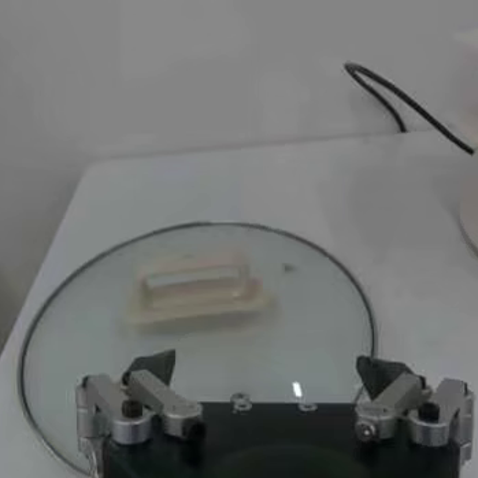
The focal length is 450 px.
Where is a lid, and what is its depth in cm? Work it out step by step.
Position in the image: (233, 295)
Edge pixels: (18, 378), (358, 288)
Size in pixels = sqrt((358 - 18)^2 + (378 - 288)^2) = 352 px
True size: about 28.0 cm
Distance = focal length * true size / size in pixels = 450 * 28.0 / 352 = 35.8 cm
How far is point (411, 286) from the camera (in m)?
0.396
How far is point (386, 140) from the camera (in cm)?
63.3
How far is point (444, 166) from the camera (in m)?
0.566
